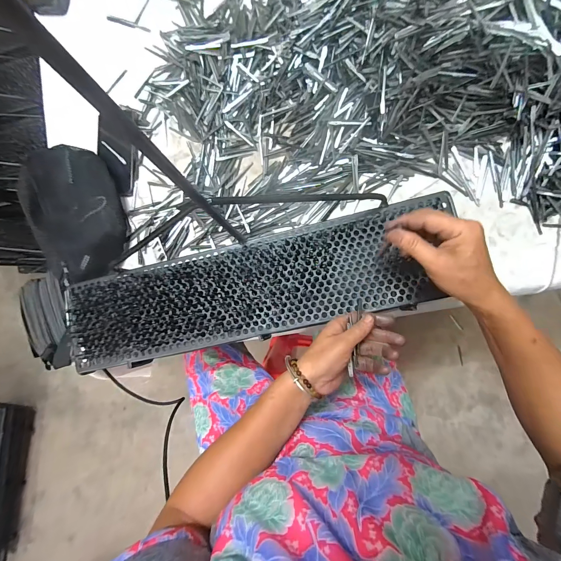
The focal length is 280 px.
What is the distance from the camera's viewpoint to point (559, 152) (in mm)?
422

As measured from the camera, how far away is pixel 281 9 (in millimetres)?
496

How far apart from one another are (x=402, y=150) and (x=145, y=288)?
47.2 centimetres

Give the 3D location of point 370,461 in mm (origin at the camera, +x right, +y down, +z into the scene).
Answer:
(97, 195, 302)

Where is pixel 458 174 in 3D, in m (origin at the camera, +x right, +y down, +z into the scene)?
(0.292, -0.175, 0.462)

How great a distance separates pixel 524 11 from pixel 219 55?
0.472 m

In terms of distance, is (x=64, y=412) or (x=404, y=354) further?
(x=64, y=412)

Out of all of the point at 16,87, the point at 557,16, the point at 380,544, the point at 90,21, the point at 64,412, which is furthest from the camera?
the point at 64,412

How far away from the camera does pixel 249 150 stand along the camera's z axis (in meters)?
0.522

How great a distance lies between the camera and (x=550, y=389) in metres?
0.291

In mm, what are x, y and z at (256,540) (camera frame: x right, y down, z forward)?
(-20, 216, 233)

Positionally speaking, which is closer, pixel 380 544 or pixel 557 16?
pixel 380 544

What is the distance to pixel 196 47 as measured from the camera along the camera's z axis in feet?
1.797

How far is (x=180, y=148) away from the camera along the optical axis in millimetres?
541

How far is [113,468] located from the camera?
1.123 meters

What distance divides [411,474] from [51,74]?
951 mm

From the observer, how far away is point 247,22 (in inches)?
21.04

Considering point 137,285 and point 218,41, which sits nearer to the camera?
point 137,285

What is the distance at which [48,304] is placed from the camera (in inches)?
21.44

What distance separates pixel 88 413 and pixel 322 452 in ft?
3.931

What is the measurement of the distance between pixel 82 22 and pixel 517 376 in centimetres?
100.5

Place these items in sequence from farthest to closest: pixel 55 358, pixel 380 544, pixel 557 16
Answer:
pixel 55 358
pixel 557 16
pixel 380 544

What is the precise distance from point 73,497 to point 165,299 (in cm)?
129.3
